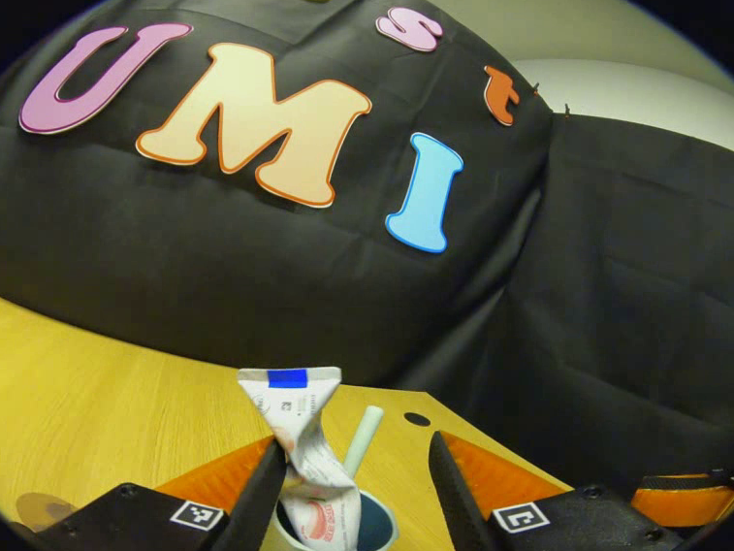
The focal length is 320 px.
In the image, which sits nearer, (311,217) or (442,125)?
(311,217)

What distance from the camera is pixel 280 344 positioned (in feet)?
1.75

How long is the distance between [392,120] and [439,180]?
0.18 m

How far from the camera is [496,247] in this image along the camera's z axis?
79.0cm

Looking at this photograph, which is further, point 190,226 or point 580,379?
point 580,379

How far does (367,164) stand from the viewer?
0.56 metres

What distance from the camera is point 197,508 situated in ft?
0.18

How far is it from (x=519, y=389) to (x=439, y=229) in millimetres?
508

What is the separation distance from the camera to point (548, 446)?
22.17 inches

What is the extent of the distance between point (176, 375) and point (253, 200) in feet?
1.09

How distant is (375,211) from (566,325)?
575 mm

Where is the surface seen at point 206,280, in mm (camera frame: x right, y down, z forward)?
(-258, 4, 453)

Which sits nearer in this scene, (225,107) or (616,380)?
(225,107)

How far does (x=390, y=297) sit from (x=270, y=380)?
0.51 metres

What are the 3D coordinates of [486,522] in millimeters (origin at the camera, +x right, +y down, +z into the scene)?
(36, 80, 58)

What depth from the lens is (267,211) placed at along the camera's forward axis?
0.49 m

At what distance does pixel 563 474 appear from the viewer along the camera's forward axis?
0.49m

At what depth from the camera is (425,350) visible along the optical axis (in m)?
0.72

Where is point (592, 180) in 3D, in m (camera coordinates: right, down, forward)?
(0.698, -0.362, 0.743)

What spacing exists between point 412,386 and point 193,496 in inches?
27.32

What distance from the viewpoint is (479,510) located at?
6.4 centimetres

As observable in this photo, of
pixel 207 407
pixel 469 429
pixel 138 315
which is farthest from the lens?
pixel 469 429

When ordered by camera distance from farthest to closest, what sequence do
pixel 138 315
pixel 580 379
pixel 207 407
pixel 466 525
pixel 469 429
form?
1. pixel 580 379
2. pixel 469 429
3. pixel 138 315
4. pixel 207 407
5. pixel 466 525
